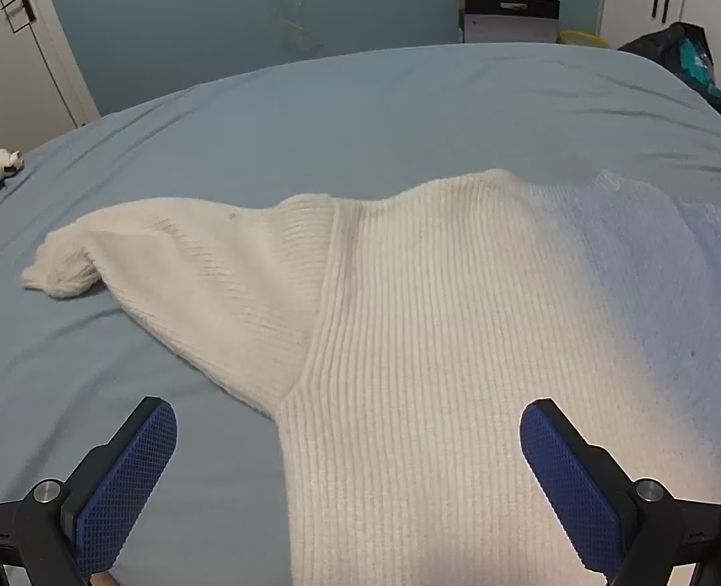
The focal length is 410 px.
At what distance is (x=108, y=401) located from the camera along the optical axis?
1.151 ft

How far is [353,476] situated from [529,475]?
0.451ft

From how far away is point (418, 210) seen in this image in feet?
1.462

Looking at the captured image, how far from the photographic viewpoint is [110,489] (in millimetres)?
71

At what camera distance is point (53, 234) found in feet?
1.598

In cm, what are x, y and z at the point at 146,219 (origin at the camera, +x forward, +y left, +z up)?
(46.1, 26.8, 9.0)

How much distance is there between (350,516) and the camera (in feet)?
0.888

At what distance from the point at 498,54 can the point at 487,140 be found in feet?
1.176

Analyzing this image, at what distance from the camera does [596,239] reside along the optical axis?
1.343 feet

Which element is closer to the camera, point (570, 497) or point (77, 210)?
point (570, 497)

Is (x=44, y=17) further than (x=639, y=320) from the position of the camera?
Yes

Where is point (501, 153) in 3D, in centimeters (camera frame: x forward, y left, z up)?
(52.7, -19.8, 19.3)

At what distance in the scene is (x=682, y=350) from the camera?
320 millimetres

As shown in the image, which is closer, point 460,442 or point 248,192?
point 460,442

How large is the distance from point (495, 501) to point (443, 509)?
4.0 centimetres

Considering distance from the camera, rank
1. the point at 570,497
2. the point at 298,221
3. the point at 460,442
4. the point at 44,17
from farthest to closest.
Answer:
1. the point at 44,17
2. the point at 298,221
3. the point at 460,442
4. the point at 570,497

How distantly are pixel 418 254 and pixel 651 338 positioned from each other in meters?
0.259

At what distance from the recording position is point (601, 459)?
0.259 feet

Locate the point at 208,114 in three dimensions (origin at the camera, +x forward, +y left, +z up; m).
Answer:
(0.672, 0.280, 0.328)

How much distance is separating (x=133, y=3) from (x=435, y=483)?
1.841 meters

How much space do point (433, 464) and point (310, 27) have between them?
64.85 inches

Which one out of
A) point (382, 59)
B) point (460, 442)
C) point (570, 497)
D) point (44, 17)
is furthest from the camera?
point (44, 17)

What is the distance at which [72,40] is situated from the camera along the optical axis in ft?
3.930
